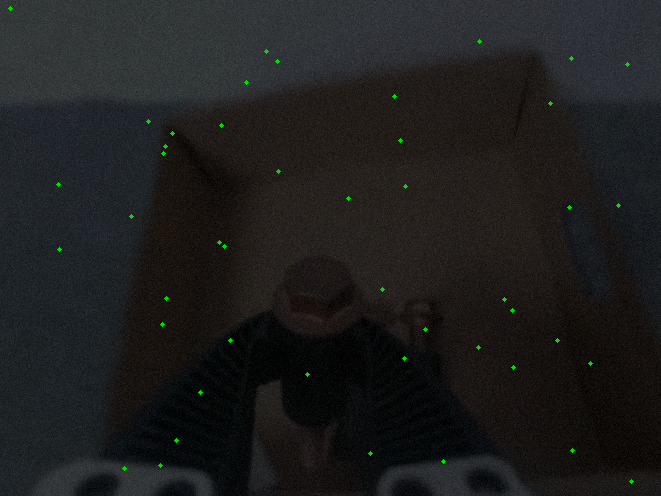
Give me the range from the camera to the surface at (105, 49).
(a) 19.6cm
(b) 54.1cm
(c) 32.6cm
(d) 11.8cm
c
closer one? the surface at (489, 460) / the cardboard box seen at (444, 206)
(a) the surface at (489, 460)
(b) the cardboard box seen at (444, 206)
a
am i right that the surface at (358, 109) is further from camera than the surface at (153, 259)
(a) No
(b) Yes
b
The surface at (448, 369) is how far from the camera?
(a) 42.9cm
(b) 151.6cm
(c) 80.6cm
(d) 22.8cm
d
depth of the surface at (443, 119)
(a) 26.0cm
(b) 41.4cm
a
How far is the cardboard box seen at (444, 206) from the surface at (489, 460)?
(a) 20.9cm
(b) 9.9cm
a
